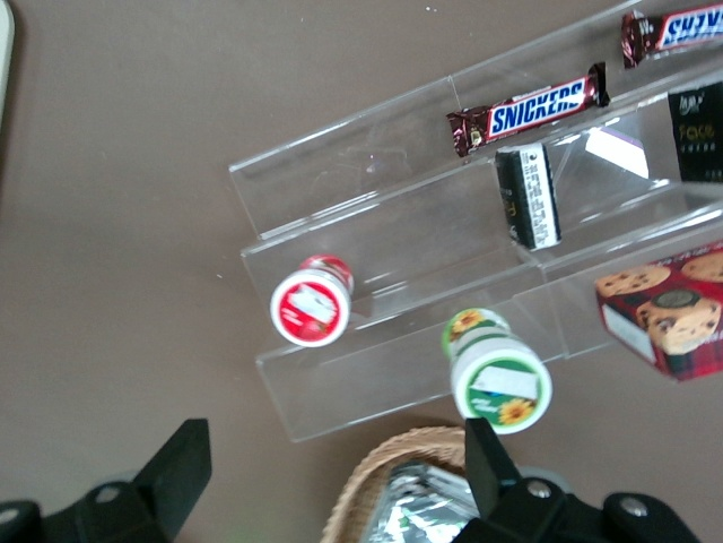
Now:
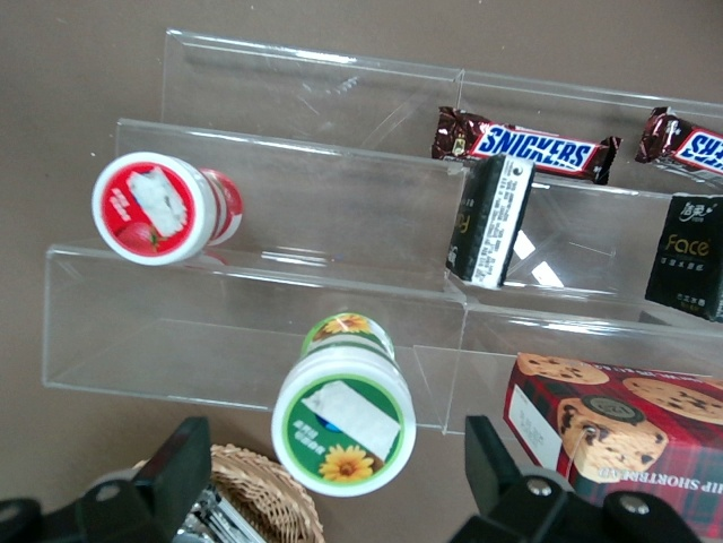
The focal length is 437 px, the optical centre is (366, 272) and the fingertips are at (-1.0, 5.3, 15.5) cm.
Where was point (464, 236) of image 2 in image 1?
[516, 218]
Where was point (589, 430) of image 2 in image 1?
[661, 324]
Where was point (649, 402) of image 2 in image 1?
[702, 281]
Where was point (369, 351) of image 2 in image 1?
[493, 337]
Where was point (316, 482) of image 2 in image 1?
[502, 428]
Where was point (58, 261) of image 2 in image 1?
[267, 365]
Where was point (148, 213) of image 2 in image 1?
[310, 314]
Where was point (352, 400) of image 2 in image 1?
[500, 373]
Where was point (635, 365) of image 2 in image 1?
[693, 246]
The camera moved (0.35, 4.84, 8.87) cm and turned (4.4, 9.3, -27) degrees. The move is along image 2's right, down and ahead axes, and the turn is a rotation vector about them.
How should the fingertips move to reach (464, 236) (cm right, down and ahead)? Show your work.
In image 1: (516, 218)
Lens distortion: small
Corrected for the turn = (516, 218) rotated by (-4.4, -9.3, 27) degrees = (443, 307)
Parallax in y = 307 - 236 = 71 px
Pixels from centre = 307 - 272 = 35 px
Depth = (focal length * move down - pixels from centre * move ahead) / parallax = (437 * 4.84 - 35 * 8.87) / 71 = (2115.08 - 310.45) / 71 = 1804.63 / 71 = 25.4 cm
Right of the camera = (x - centre x) * depth / focal length = (464 - 366) * 25.4 / 437 = 5.7 cm
Down from the camera = (y - centre y) * depth / focal length = (236 - 272) * 25.4 / 437 = -2.1 cm
From the fingertips = (right, down, depth) - fingertips = (5.7, -2.1, 25.4) - (-1.0, 5.3, 15.5) = (6.7, -7.4, 9.9) cm
If I closed now, would that point be between the fingertips? no
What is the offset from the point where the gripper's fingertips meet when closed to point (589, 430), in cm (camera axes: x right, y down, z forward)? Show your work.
In image 1: (661, 324)
Lens distortion: small
Corrected for the turn = (661, 324) rotated by (-4.4, -9.3, 27) degrees = (517, 457)
Parallax in x = 517 - 589 = -72 px
Pixels from centre = 517 - 366 = 151 px
Depth = (focal length * move right - pixels from centre * move ahead) / parallax = (437 * 0.35 - 151 * 8.87) / (-72) = (152.95 - 1339.37) / (-72) = -1186.42 / (-72) = 16.5 cm
Right of the camera = (x - centre x) * depth / focal length = (589 - 366) * 16.5 / 437 = 8.4 cm
Down from the camera = (y - centre y) * depth / focal length = (430 - 272) * 16.5 / 437 = 6.0 cm
From the fingertips = (right, down, depth) - fingertips = (8.4, 6.0, 16.5) - (-1.0, 5.3, 15.5) = (9.4, 0.7, 1.0) cm
If I closed now, would that point be between the fingertips? no
